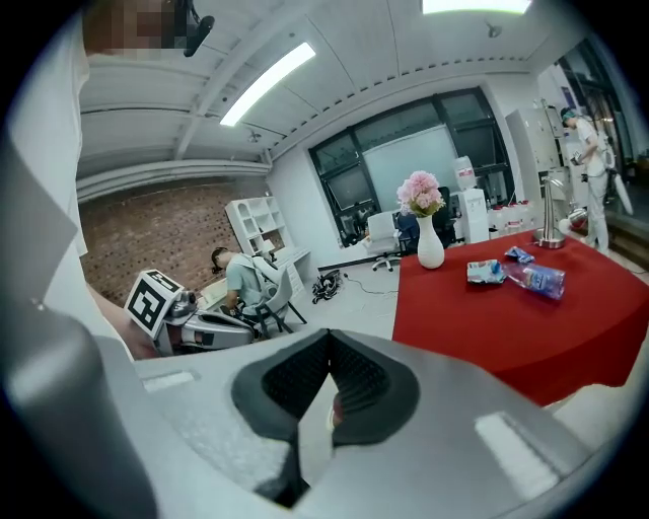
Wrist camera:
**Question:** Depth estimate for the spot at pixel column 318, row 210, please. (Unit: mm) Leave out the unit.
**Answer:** 2968

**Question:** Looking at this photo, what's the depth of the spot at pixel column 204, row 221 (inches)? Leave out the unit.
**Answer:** 76.9

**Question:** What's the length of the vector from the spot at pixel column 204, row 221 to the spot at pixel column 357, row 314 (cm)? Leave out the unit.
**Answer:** 254.3

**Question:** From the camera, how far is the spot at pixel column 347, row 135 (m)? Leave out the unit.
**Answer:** 2.550

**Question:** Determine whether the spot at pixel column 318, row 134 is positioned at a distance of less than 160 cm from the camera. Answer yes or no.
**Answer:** No

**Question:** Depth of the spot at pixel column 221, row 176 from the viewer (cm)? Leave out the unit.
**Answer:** 227.0

